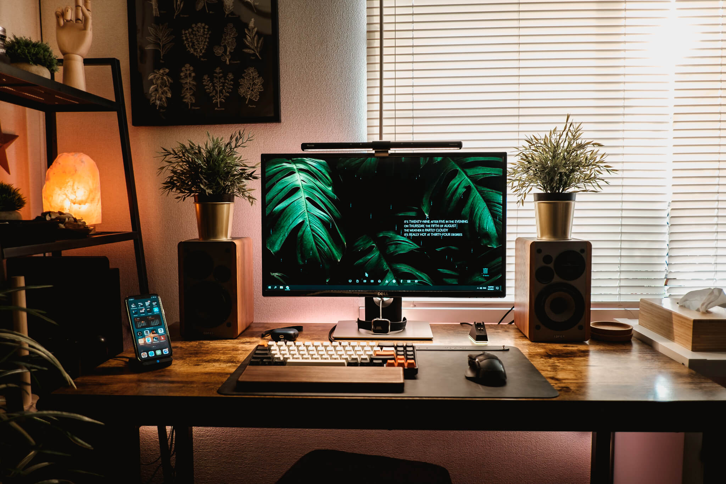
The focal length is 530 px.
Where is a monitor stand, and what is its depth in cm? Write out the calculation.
Position in the image: (387, 313)
Opposite edges: (338, 323), (430, 325)
Size in the image = √((430 − 338)² + (325 − 323)²) = 92 px
Actual size ≈ 23.2 cm
Distance = focal length × actual size / size in the image = 530 × 23.2 / 92 = 133.7 cm
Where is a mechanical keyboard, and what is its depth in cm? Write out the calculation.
Position in the image: (329, 367)
Opposite edges: (245, 368), (417, 364)
Size in the image = √((417 − 245)² + (368 − 364)²) = 172 px
Actual size ≈ 33.8 cm
Distance = focal length × actual size / size in the image = 530 × 33.8 / 172 = 104.2 cm
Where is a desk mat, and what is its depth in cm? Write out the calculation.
Position in the image: (444, 377)
Opposite edges: (217, 391), (542, 377)
Size in the image = √((542 − 217)² + (391 − 377)²) = 325 px
Actual size ≈ 62.5 cm
Distance = focal length × actual size / size in the image = 530 × 62.5 / 325 = 101.9 cm
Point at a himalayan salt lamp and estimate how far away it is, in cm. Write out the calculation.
Position in the image: (73, 187)
Opposite edges: (60, 154), (88, 224)
Size in the image = √((88 − 60)² + (224 − 154)²) = 75 px
Actual size ≈ 19.1 cm
Distance = focal length × actual size / size in the image = 530 × 19.1 / 75 = 135.0 cm
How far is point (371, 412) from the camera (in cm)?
94.4
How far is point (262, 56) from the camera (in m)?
1.490
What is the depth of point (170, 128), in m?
1.536
